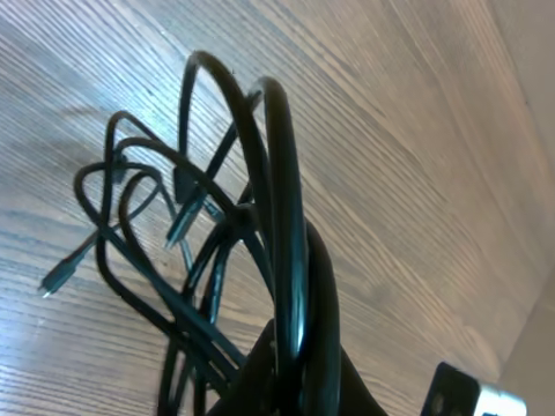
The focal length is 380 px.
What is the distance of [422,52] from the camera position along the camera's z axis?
1.531 feet

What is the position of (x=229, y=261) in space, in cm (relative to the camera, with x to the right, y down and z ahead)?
(-4.8, 5.4, 38.5)

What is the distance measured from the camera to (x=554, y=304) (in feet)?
2.647

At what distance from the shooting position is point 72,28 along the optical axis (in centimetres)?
27.8

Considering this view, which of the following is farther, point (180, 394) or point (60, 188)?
point (180, 394)

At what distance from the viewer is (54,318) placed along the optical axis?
31.3 centimetres

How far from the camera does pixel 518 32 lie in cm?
53.0

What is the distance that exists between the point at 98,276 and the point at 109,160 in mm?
98

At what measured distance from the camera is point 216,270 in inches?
14.81

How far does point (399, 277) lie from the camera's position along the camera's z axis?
1.767 ft

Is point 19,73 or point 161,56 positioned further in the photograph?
point 161,56

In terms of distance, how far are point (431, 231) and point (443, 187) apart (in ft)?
0.226

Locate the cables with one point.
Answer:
[185, 220]

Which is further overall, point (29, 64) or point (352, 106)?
point (352, 106)

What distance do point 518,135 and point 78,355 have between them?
0.719m

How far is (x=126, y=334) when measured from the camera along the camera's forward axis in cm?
34.7

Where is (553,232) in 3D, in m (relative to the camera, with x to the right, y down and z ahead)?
(0.629, 0.057, 0.804)

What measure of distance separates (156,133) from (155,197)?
0.054m
